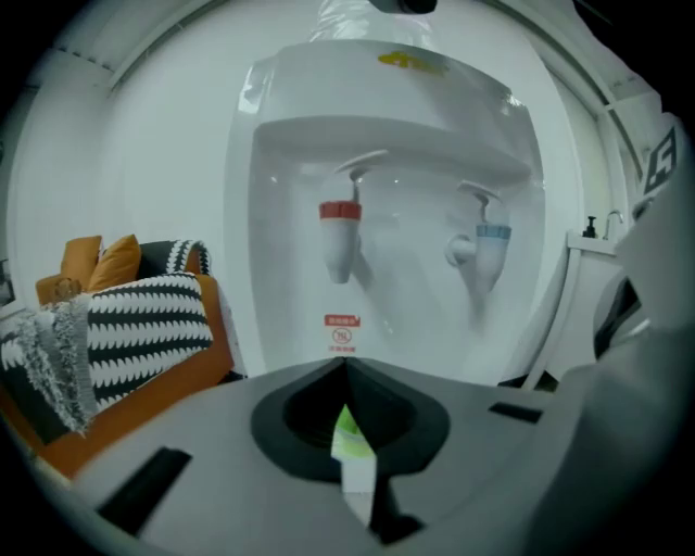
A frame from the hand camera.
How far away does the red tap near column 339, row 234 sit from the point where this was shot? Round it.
9 centimetres.

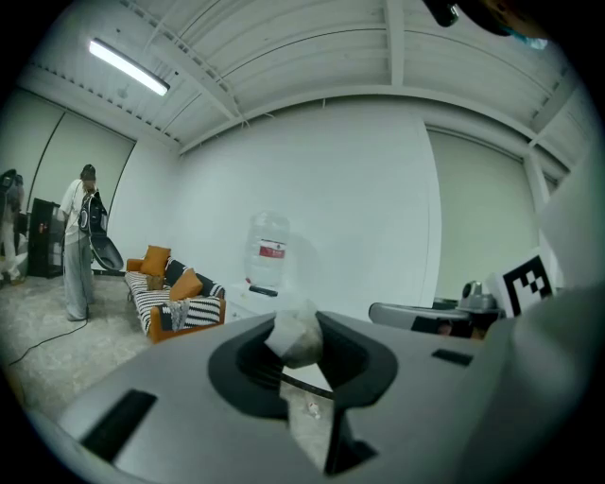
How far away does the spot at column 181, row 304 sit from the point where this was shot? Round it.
82 centimetres.

